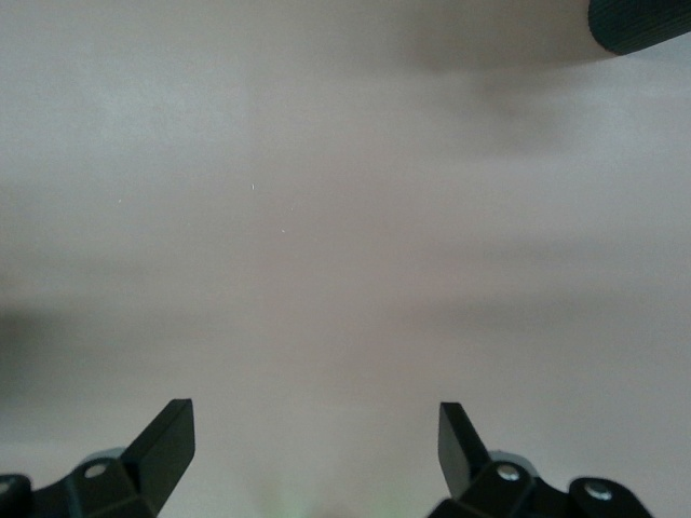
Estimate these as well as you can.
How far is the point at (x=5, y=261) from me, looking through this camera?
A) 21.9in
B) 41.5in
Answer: A) 21.9in
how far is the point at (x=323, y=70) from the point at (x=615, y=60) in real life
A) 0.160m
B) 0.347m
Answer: B) 0.347m
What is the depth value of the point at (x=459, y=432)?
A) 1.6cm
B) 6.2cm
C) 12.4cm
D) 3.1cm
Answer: C) 12.4cm
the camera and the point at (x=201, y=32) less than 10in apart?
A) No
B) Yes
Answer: A) No
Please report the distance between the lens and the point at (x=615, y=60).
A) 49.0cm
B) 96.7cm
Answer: A) 49.0cm
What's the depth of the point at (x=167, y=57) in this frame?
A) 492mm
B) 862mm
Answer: A) 492mm
